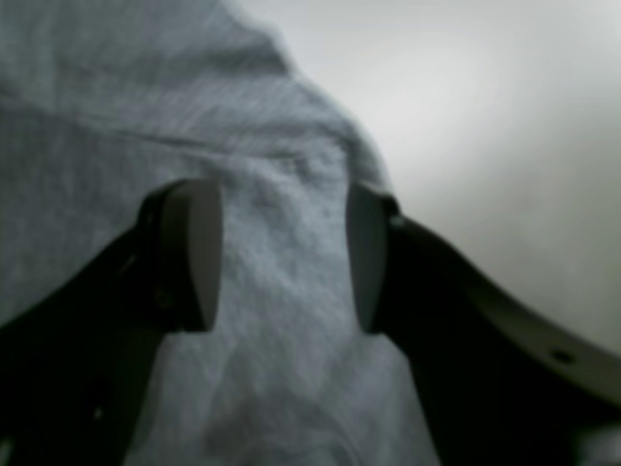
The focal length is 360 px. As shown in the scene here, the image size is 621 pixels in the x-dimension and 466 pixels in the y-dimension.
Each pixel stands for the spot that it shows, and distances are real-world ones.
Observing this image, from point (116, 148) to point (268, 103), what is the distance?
0.088m

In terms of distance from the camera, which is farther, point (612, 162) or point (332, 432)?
point (612, 162)

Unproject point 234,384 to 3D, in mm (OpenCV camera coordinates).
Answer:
(-39, 76, 176)

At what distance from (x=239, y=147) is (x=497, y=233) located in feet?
0.615

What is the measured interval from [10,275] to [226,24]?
0.175m

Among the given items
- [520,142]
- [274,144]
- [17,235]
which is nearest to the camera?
[17,235]

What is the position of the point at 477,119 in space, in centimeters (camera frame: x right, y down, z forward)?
(12.2, -8.4, 27.1)

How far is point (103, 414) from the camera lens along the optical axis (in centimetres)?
6.7

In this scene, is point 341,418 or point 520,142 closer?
point 341,418

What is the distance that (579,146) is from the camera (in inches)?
12.05

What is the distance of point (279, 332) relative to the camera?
0.189 m

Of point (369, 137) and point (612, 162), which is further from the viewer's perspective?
point (612, 162)

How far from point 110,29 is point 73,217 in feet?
0.337

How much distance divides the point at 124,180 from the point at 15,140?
51 millimetres

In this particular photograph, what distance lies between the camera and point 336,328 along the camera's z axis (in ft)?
0.662

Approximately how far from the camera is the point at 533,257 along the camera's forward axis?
0.268 m

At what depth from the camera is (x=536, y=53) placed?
309 millimetres

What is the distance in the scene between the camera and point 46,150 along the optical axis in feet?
0.528

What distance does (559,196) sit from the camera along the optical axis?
0.943 feet

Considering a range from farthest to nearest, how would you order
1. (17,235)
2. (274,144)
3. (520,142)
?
1. (520,142)
2. (274,144)
3. (17,235)

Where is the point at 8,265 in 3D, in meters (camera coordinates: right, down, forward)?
(-0.136, 0.014, 0.149)

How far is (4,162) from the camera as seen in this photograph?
0.503 ft

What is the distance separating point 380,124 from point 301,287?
12.0 centimetres
